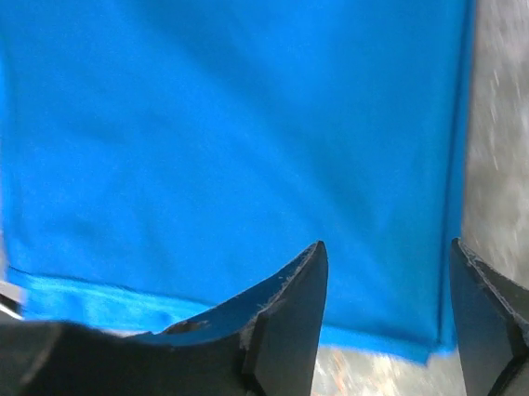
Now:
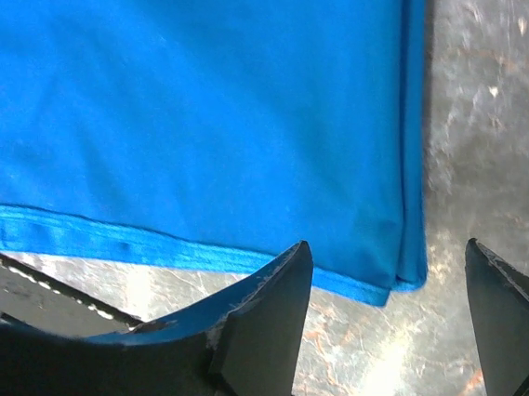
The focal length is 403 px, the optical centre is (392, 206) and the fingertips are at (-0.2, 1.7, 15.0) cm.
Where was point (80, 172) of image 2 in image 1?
[132, 246]
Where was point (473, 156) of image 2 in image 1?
out of view
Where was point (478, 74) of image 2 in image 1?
out of view
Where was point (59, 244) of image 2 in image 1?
[92, 315]
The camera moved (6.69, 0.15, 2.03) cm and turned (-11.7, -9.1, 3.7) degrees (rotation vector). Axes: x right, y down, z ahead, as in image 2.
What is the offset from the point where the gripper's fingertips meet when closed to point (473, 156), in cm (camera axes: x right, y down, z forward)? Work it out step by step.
In image 1: out of view, so can't triangulate
Depth by eye: about 16.2 cm
Right of the camera = (x - centre x) * depth / focal length = (473 - 392) * 16.2 / 403 = 3.3 cm
Down from the camera = (y - centre y) * depth / focal length = (156 - 206) * 16.2 / 403 = -2.0 cm
Offset = (right, down, depth) - fingertips = (3.3, -2.0, 16.2) - (-0.2, 1.7, 15.0) = (3.5, -3.7, 1.2) cm
Is that point where the fingertips would close? no
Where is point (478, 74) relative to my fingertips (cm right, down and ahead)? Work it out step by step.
In image 1: out of view, so can't triangulate
Depth by eye: about 15.1 cm
Right of the camera = (x - centre x) * depth / focal length = (478 - 392) * 15.1 / 403 = 3.2 cm
Down from the camera = (y - centre y) * depth / focal length = (74 - 206) * 15.1 / 403 = -4.9 cm
Offset = (right, down, depth) - fingertips = (3.2, -4.9, 15.1) - (-0.2, 1.7, 15.0) = (3.4, -6.6, 0.1) cm
Is that point where the fingertips would close? no
